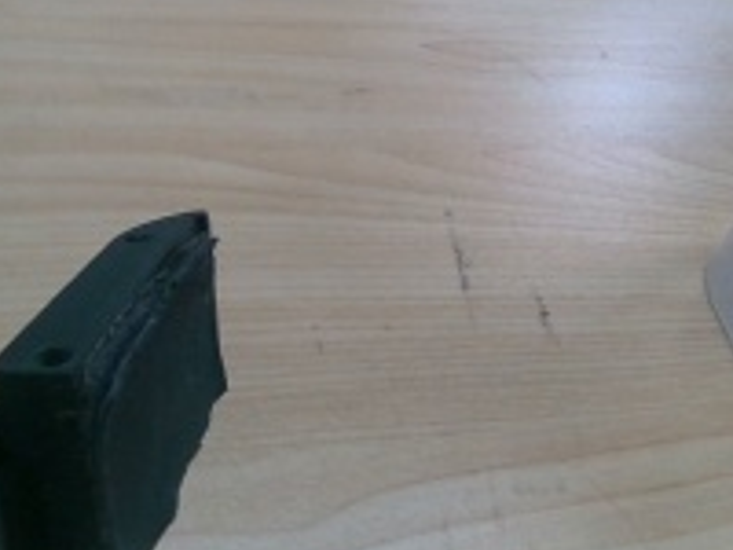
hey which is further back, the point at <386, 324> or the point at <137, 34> the point at <137, 34>
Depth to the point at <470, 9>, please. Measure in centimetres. about 30.7 cm
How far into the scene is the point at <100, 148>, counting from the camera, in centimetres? about 23.5 cm
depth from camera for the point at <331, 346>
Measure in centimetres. about 20.6 cm
